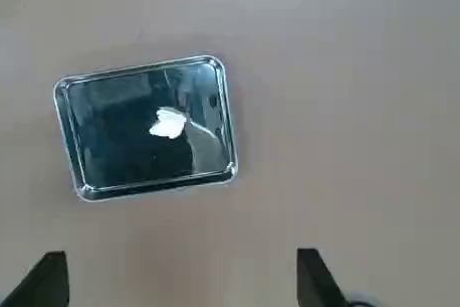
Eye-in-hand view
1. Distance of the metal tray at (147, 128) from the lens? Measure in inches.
24.4 in.
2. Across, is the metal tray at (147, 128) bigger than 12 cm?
Yes.
